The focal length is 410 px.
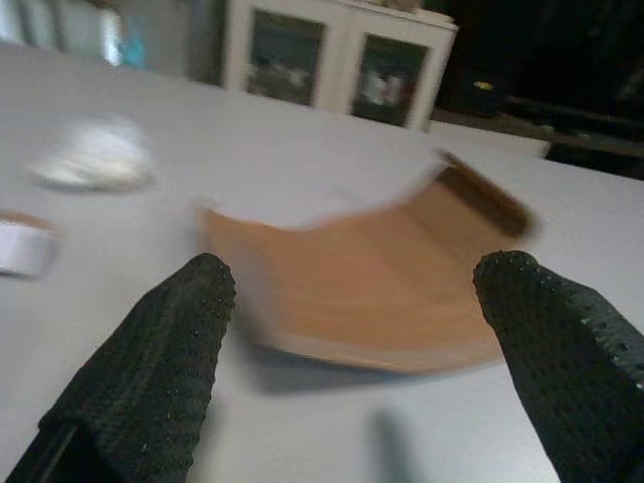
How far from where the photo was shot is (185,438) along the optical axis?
2.80 inches

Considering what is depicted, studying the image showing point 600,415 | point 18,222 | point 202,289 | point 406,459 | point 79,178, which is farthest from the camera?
point 79,178

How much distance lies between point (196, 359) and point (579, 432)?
67mm

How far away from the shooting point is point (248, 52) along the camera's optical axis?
1.105 m

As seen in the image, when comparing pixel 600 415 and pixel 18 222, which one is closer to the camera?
pixel 600 415

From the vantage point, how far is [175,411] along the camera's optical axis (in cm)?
6.7

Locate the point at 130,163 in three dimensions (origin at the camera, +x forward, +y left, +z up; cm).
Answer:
(26.9, 13.1, 5.0)

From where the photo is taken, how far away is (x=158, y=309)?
0.070 m

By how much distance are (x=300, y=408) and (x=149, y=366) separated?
0.371ft

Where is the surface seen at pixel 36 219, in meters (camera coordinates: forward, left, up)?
(0.225, 0.163, 0.011)

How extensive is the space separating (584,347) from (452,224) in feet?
0.783

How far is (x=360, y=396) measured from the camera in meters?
0.173

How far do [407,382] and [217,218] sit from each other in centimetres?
15.2

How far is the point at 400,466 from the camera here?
5.98 inches

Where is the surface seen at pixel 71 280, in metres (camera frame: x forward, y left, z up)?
(0.194, 0.123, -0.020)

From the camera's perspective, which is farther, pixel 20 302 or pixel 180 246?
pixel 180 246

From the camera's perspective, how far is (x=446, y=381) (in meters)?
0.188

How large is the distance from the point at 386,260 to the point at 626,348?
21.3cm

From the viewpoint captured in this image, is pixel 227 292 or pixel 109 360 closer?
pixel 109 360

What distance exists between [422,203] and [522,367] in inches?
9.82

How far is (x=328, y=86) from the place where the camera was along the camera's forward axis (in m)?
1.191

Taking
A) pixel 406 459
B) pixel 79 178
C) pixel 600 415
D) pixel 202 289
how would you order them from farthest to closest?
pixel 79 178, pixel 406 459, pixel 202 289, pixel 600 415

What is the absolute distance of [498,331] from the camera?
3.70 inches
